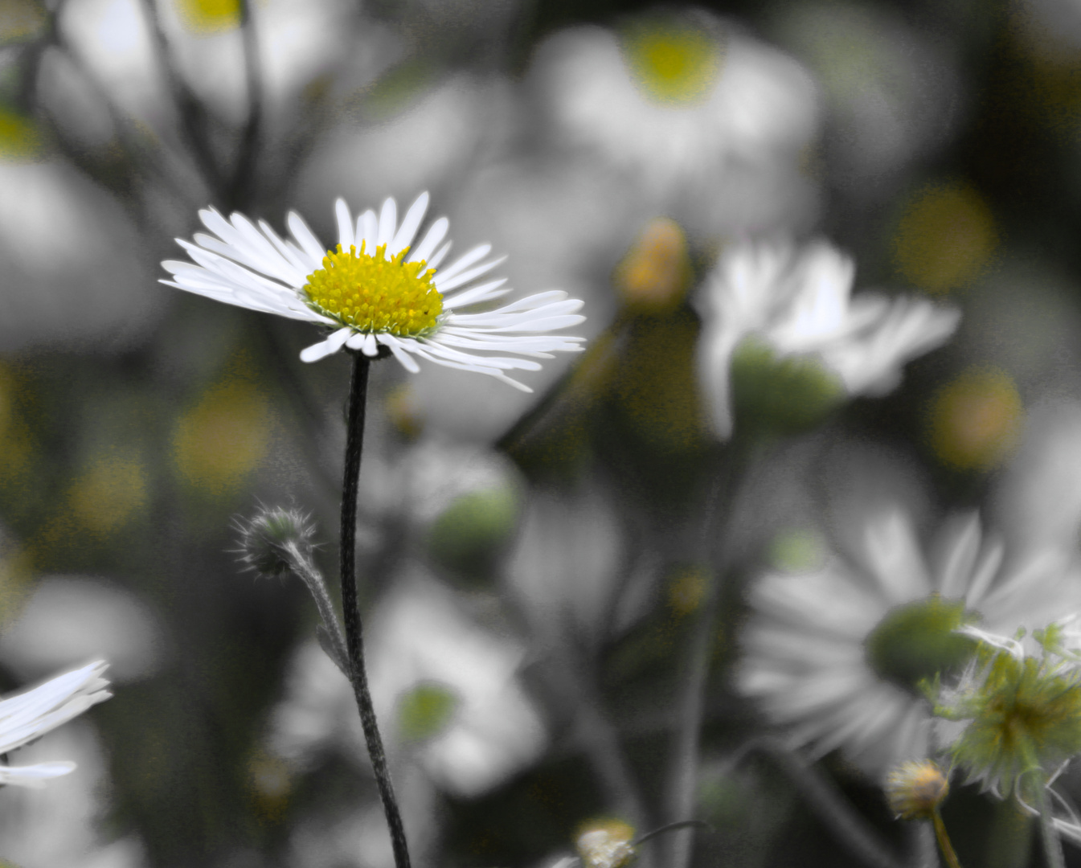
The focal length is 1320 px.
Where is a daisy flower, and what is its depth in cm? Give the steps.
Position in the image: (379, 290)
Edge pixels: (178, 241), (580, 338)
Size in the image = √((580 − 178)² + (338 − 241)²) = 414 px
Actual size ≈ 2.3 cm
Depth = focal length × actual size / size in the image = 1320 × 2.3 / 414 = 7.3 cm
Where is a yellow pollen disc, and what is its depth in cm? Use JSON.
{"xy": [375, 292], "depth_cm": 7.2}
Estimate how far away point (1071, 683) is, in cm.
6.1
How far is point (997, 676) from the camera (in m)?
0.064
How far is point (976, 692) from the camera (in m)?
0.063
